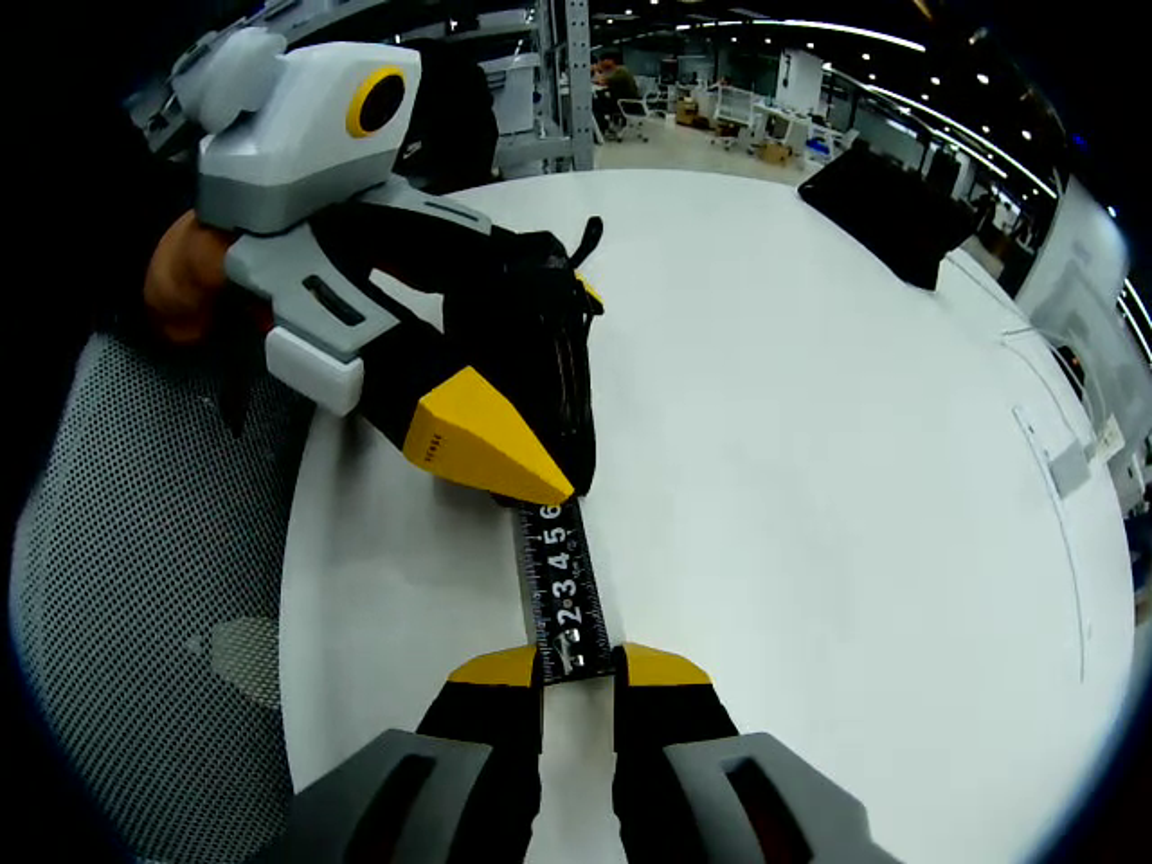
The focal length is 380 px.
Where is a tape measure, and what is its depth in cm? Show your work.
Position in the image: (553, 558)
Endpoints: (527, 597), (594, 582)
Span in the image = sqrt((594 - 527)^2 + (597 - 582)^2) = 69 px
Real span: about 2.2 cm
Distance = focal length * real span / span in the image = 380 * 2.2 / 69 = 12.1 cm
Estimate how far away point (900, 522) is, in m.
0.142
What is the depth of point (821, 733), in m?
0.099
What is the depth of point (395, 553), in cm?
14.4
